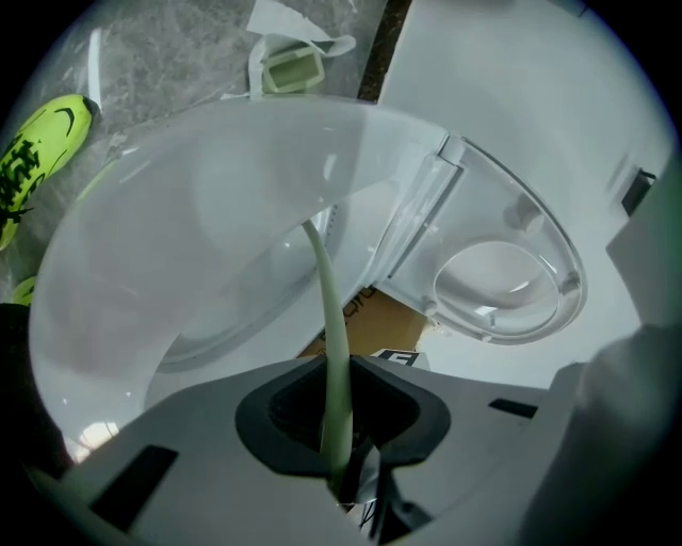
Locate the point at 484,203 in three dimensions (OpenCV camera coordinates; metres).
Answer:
(0.232, -0.117, 0.197)

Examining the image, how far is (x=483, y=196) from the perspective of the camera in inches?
7.59

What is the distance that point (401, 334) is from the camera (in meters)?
0.433

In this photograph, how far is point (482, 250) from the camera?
0.942ft

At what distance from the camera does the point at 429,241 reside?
0.303m

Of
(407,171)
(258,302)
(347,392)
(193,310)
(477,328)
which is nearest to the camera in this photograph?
(347,392)

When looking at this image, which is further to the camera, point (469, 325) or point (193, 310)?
point (469, 325)

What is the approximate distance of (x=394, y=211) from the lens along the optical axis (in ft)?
0.767

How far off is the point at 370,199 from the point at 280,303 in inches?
10.52

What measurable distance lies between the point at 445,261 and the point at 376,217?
6.50 inches

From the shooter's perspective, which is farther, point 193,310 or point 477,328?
point 477,328

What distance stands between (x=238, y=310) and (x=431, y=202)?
1.335 feet

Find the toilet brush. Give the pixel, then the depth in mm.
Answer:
(333, 320), 115 mm

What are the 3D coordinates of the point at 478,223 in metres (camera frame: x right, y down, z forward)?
(0.237, -0.090, 0.220)

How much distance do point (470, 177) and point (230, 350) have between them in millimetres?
481

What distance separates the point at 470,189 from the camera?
199mm

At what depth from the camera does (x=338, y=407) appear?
8.5cm

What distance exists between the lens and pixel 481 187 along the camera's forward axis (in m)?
0.187
